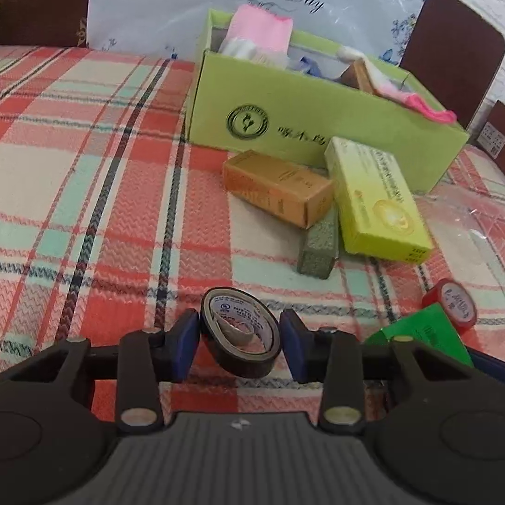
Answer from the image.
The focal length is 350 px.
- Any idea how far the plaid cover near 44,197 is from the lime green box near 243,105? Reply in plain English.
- The Euclidean distance from the plaid cover near 44,197 to the lime green box near 243,105 measures 173 mm.
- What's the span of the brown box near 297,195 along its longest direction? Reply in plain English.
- The estimate for the length of the brown box near 297,195 is 86 mm.
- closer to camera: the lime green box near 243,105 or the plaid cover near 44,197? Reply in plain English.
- When the lime green box near 243,105 and the plaid cover near 44,197 are compared by distance to the camera, the closer is the plaid cover.
